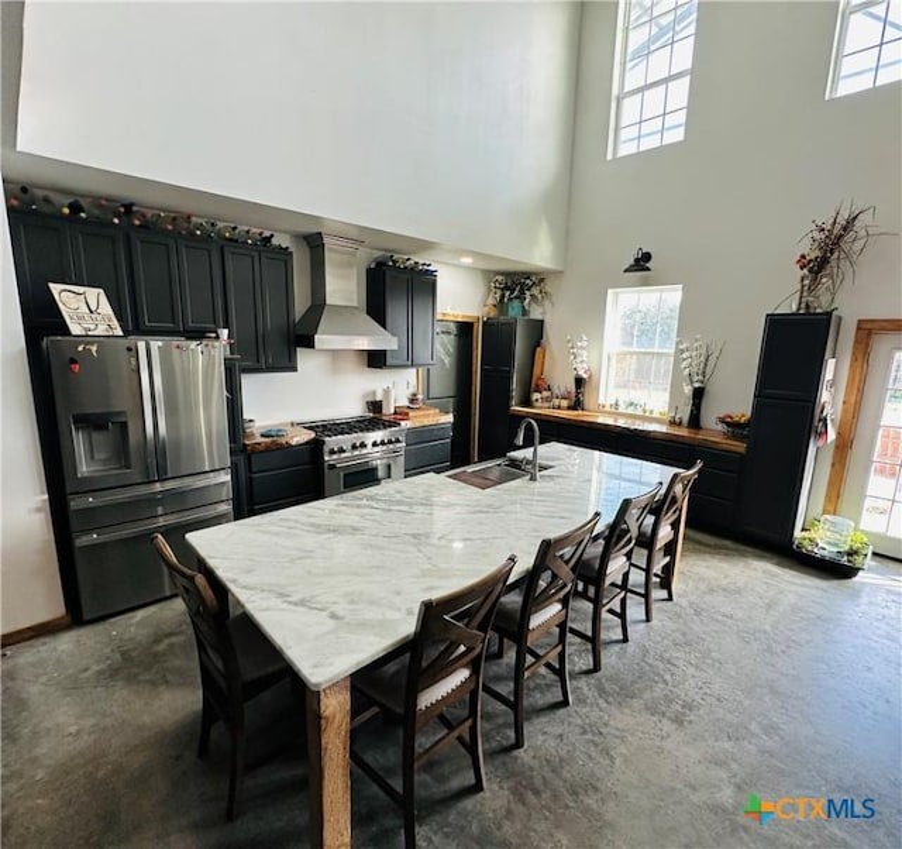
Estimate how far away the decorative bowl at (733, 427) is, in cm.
430.9
